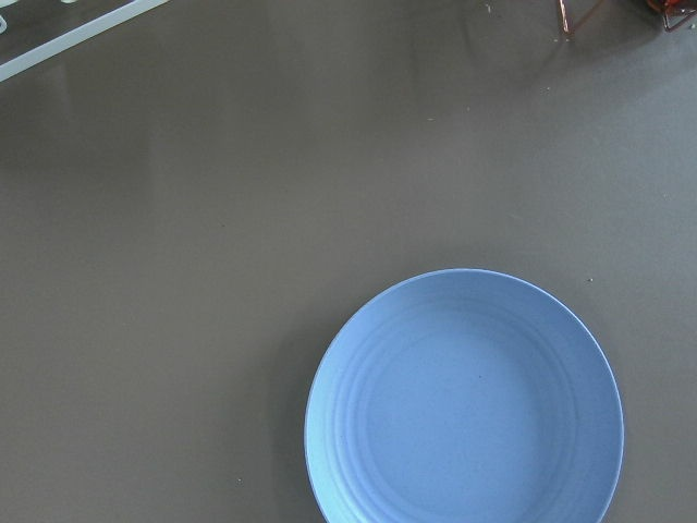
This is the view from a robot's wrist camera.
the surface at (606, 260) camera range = 0.392 m
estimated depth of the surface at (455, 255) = 0.384 m
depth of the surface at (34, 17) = 0.369 m
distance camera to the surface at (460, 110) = 0.393 m
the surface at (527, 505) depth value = 0.367 m
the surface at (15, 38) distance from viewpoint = 0.366 m
